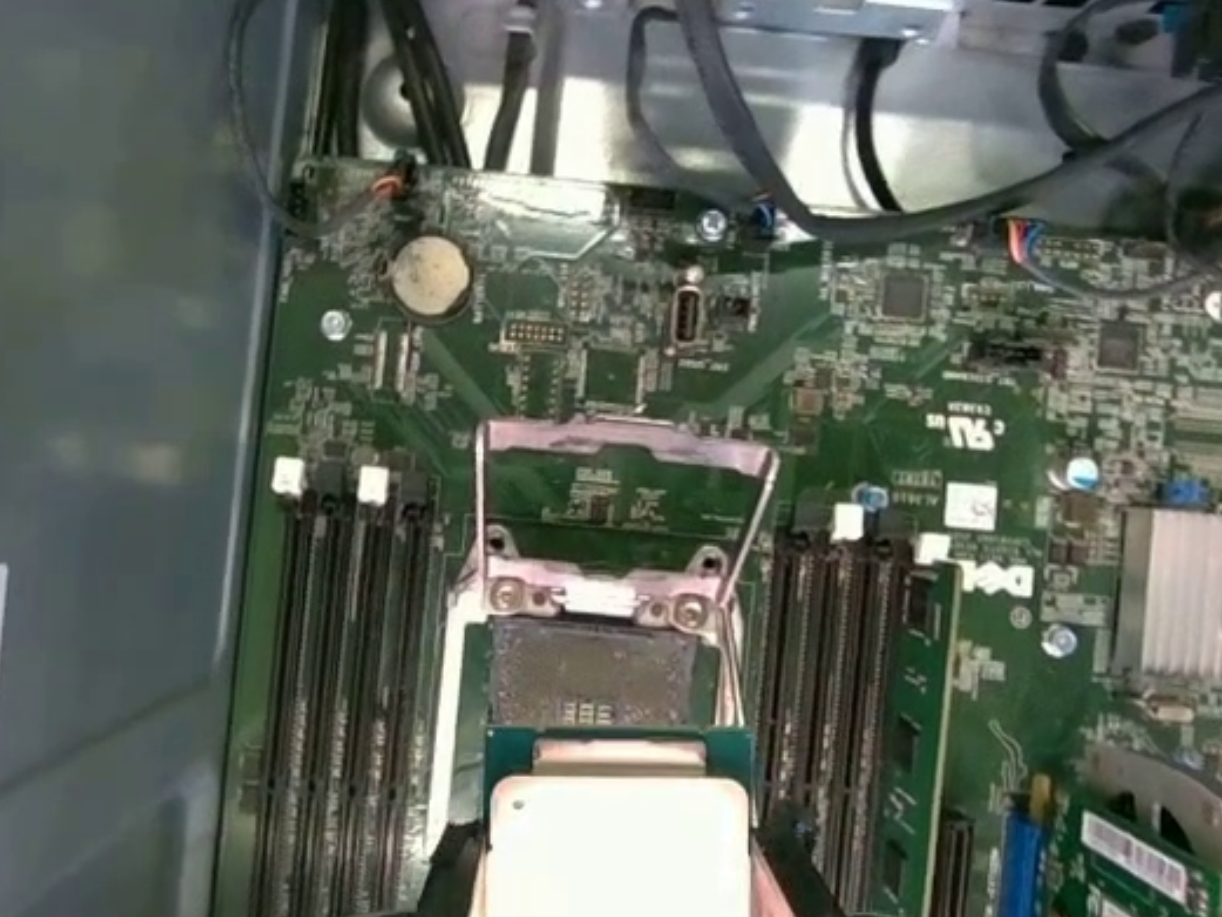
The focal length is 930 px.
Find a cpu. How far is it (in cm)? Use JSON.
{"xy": [618, 885], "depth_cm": 14.9}
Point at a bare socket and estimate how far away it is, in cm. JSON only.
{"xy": [580, 664], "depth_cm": 23.6}
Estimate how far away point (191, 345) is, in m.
0.200
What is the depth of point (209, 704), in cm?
22.9
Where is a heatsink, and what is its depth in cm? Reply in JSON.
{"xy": [1211, 592], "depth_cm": 23.2}
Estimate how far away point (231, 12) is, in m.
0.201
